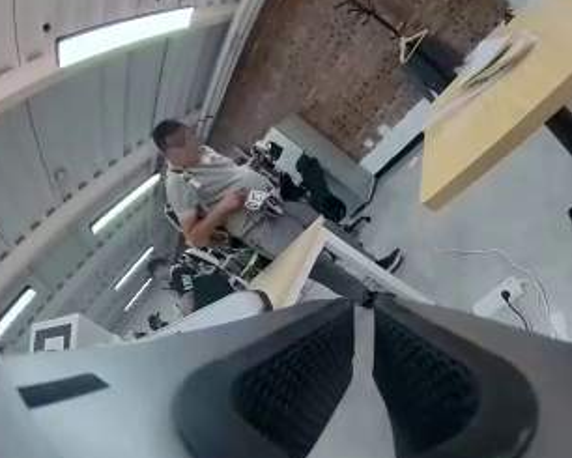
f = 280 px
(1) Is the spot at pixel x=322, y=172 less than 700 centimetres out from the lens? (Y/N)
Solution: Y
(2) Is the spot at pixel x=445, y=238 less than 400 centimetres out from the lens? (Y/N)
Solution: Y
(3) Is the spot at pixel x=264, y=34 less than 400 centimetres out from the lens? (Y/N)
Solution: Y
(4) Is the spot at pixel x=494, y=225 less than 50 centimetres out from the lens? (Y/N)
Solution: N
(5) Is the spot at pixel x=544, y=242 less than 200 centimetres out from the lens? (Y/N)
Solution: Y
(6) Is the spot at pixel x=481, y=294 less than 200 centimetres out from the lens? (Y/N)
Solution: Y
